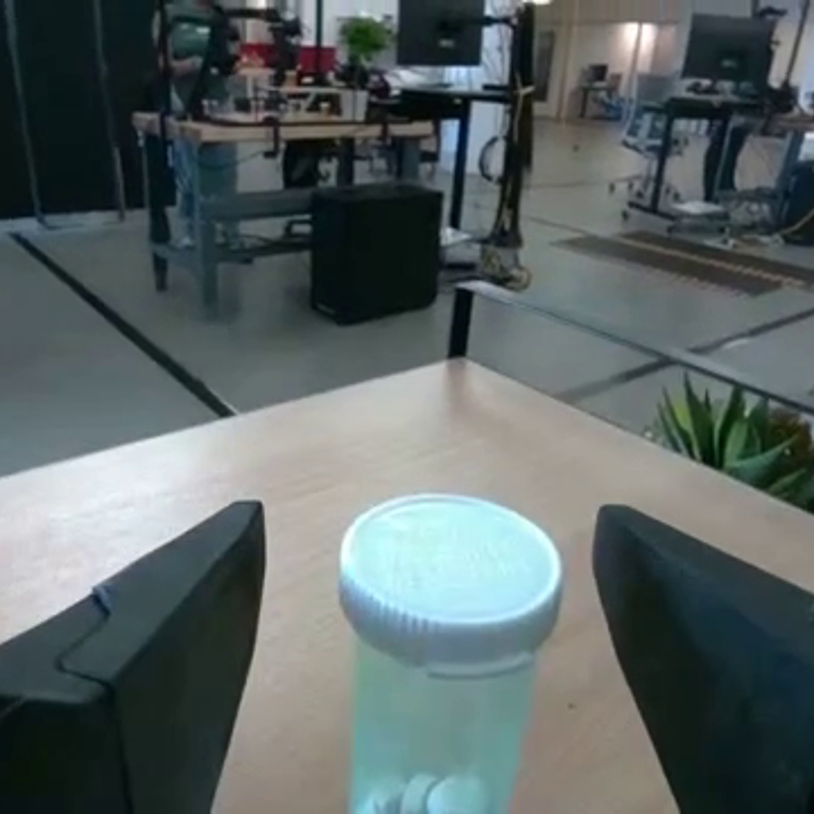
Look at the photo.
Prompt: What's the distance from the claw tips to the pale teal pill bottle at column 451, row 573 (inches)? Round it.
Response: 1

